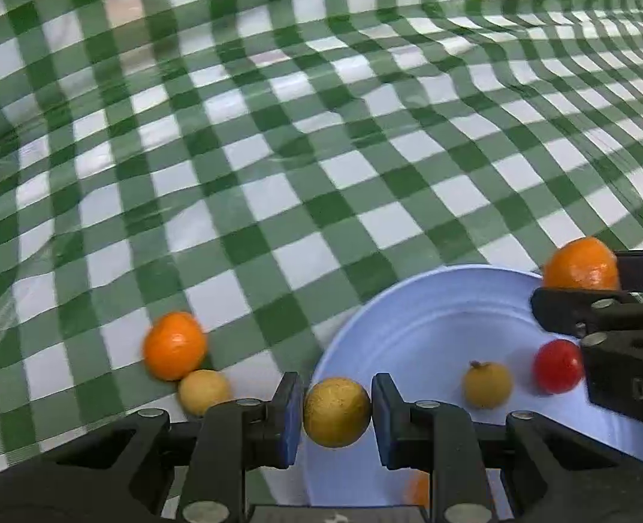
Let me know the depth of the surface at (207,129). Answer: approx. 0.355 m
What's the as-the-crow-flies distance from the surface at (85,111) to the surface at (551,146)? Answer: approx. 0.433 m
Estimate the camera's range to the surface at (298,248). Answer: approx. 0.288 m
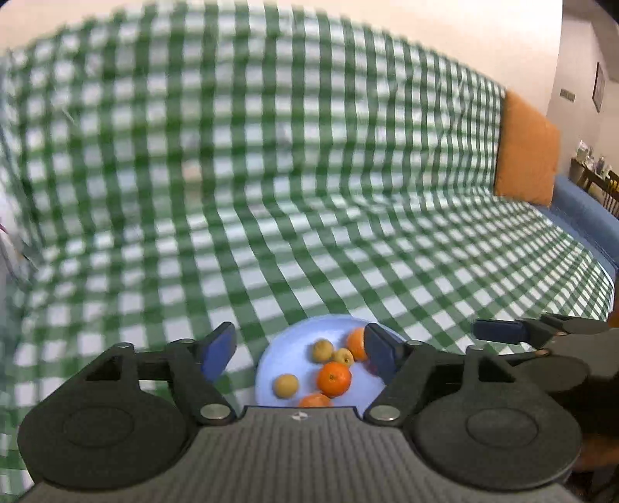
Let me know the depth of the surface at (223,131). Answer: approx. 0.481 m
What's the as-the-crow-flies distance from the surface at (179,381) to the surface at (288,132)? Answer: approx. 0.549 m
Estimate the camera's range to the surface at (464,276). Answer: approx. 0.487 m
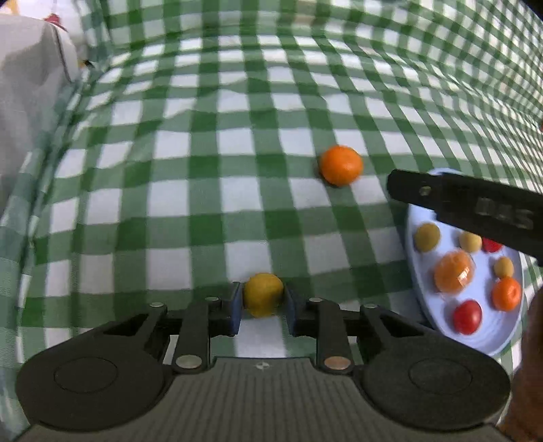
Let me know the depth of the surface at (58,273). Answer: approx. 0.157 m
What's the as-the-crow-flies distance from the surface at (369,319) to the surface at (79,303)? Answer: approx. 0.195 m
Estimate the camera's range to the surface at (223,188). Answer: approx. 0.210 m
